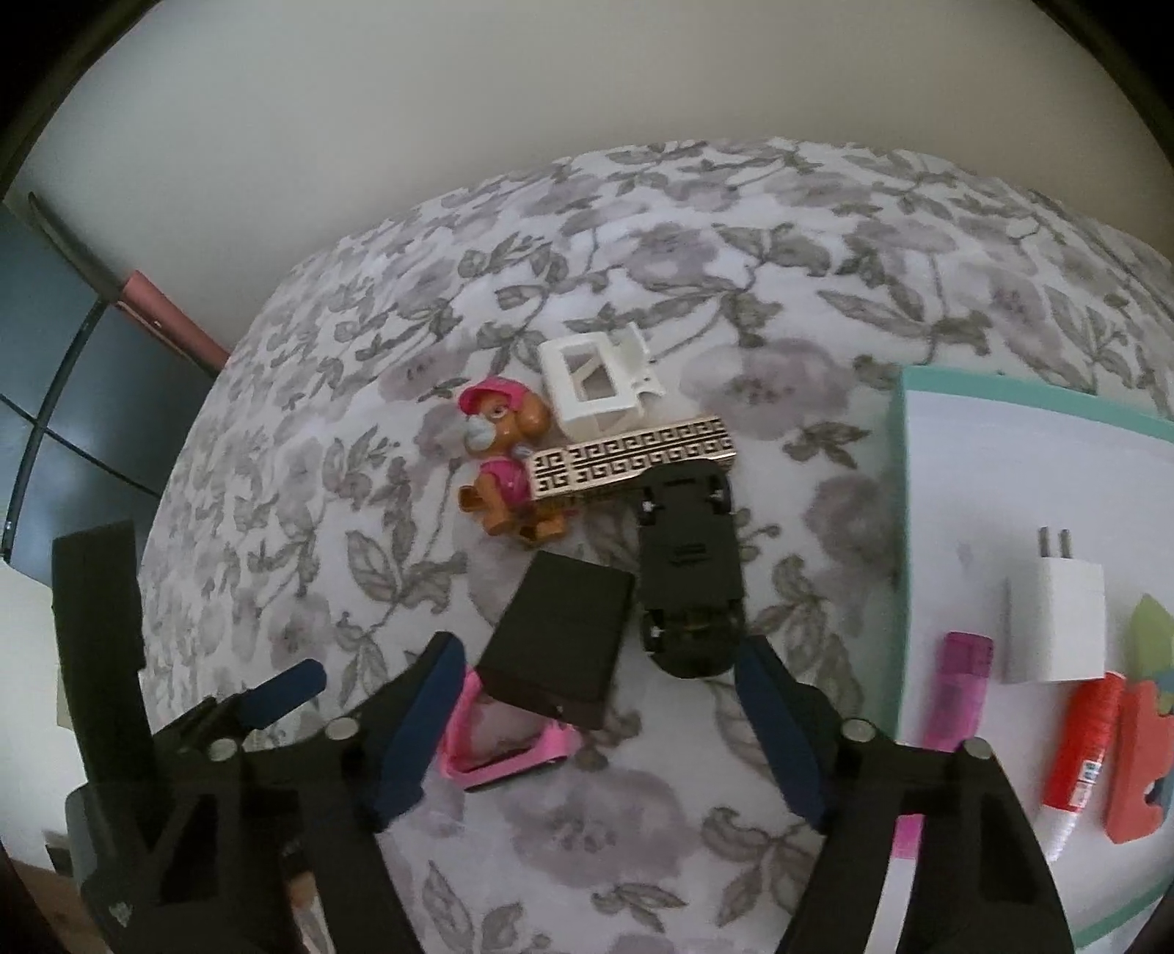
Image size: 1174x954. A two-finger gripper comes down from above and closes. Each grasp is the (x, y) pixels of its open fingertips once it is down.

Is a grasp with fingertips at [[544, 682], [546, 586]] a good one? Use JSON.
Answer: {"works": false, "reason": "too_narrow"}

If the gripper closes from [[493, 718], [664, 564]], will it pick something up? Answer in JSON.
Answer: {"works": false, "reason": "slips"}

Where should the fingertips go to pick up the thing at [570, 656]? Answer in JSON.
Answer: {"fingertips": [[505, 572], [662, 732]]}

